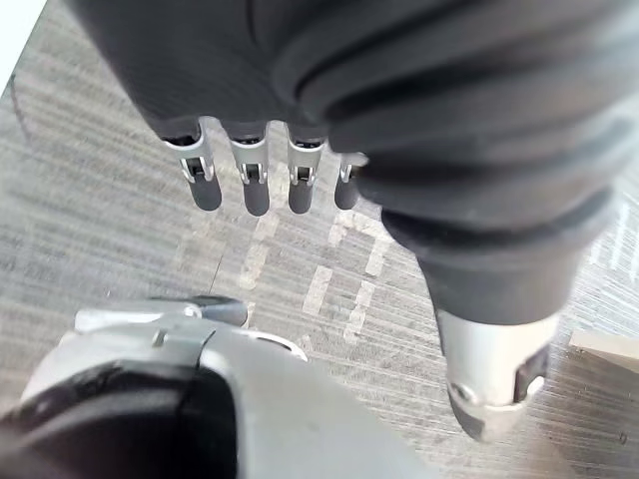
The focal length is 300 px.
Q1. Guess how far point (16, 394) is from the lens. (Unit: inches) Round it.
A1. 19

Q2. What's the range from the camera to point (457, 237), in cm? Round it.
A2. 6

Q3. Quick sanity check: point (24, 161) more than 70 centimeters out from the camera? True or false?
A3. false

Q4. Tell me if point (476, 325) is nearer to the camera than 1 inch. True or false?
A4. false

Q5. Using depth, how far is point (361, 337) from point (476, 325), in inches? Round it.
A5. 24

